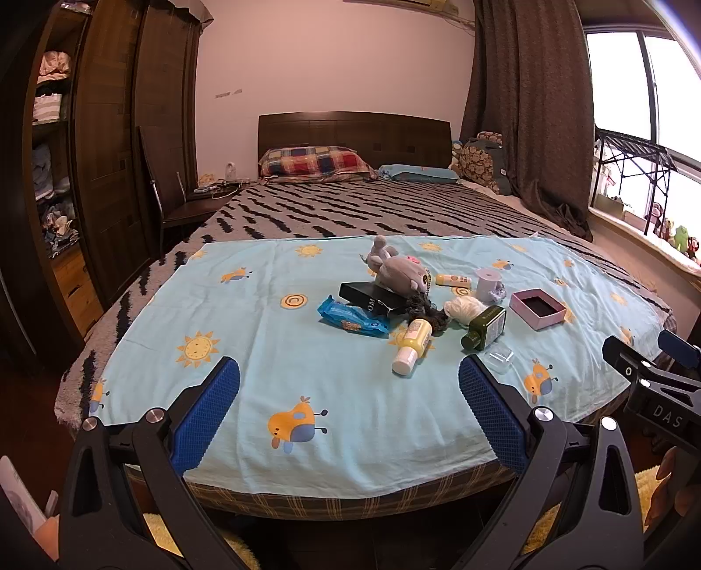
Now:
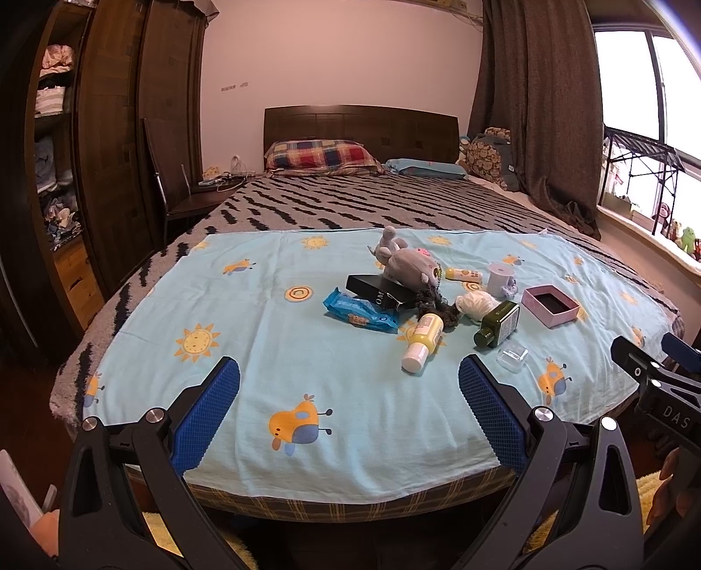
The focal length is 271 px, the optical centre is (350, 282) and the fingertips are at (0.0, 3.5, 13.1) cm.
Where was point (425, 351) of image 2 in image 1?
[414, 355]
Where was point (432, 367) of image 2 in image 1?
[421, 369]
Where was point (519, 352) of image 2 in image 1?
[505, 354]
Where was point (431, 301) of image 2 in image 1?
[420, 307]
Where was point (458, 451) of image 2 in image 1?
[447, 448]
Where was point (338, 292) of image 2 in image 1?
[332, 300]
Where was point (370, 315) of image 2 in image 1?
[362, 320]
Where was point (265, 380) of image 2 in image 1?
[263, 383]
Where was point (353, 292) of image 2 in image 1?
[346, 299]
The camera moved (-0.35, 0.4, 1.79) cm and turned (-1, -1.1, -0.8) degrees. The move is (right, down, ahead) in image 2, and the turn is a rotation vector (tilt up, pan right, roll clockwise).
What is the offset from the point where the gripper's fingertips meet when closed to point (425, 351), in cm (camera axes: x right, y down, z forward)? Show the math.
In image 1: (414, 355)
Lens distortion: small
Without the rotation = (414, 355) rotated by (1, 1.1, 0.8) degrees = (418, 351)
Shift in x = 418 - 425 = -7 px, too small to triangulate
Depth by eye ≈ 27.3 cm
Right of the camera ≈ 7.9 cm
Down from the camera ≈ 7.3 cm
From the fingertips = (right, down, depth) - fingertips = (7.9, 7.3, 27.3) - (0.0, 3.5, 13.1) = (7.9, 3.8, 14.2) cm
Is that point where the fingertips would close? no
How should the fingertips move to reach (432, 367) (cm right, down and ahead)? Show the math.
In image 1: (421, 369)
Lens distortion: small
Without the rotation = (421, 369) rotated by (1, 1.1, 0.8) degrees = (425, 365)
Shift in x = 425 - 432 = -7 px, too small to triangulate
Depth by eye ≈ 27.7 cm
Right of the camera ≈ 8.9 cm
Down from the camera ≈ 9.2 cm
From the fingertips = (right, down, depth) - fingertips = (8.9, 9.2, 27.7) - (0.0, 3.5, 13.1) = (8.9, 5.7, 14.6) cm
Is that point where the fingertips would close? no
